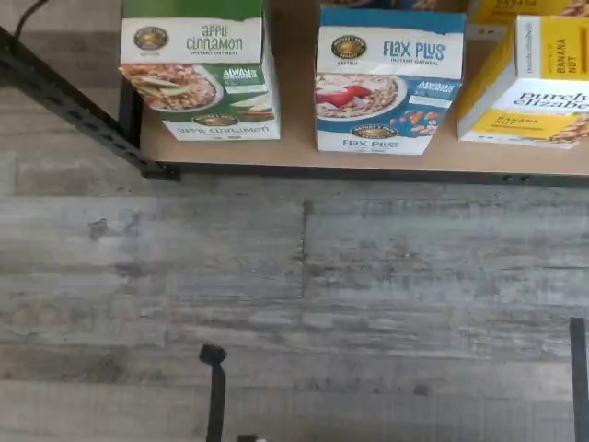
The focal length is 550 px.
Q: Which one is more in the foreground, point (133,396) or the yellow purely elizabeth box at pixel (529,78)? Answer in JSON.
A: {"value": "yellow purely elizabeth box at pixel (529,78)"}
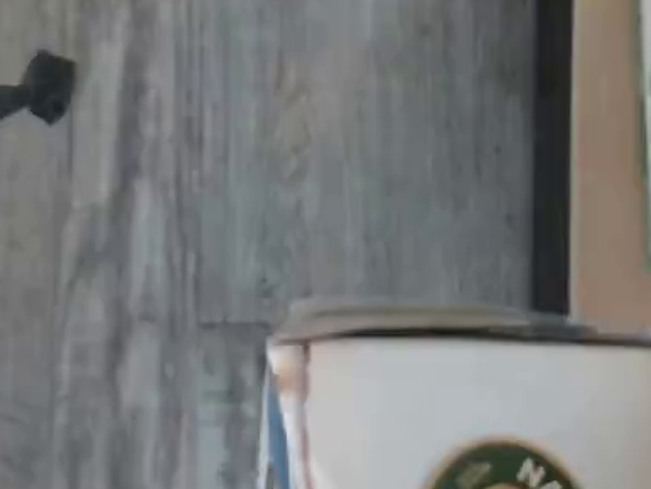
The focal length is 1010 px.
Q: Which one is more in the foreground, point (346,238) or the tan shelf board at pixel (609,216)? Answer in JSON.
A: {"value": "tan shelf board at pixel (609,216)"}
